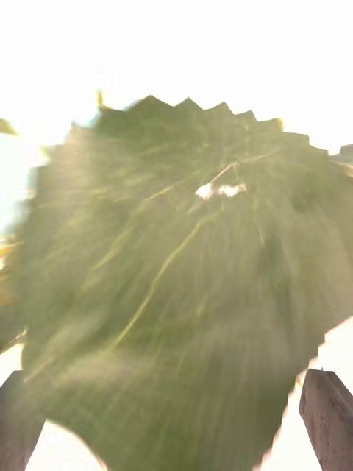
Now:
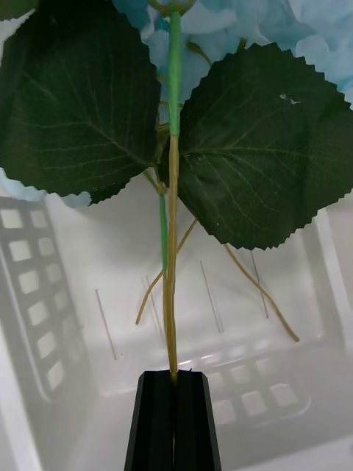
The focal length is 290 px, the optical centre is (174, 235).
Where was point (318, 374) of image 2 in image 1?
out of view
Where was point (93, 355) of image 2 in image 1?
out of view
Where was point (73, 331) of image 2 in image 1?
out of view
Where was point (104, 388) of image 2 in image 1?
out of view
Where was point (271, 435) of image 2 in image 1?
out of view
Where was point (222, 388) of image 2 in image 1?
out of view
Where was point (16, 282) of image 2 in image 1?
out of view
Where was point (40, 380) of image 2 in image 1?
out of view
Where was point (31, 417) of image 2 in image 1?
out of view
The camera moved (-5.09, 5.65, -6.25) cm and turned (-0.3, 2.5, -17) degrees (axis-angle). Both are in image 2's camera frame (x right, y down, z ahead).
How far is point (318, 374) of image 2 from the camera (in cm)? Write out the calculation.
Match in image 1: out of view, so can't triangulate
Depth by eye ~ 23.8 cm
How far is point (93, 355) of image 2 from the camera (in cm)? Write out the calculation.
Match in image 1: out of view, so can't triangulate
Depth by eye ~ 28.7 cm
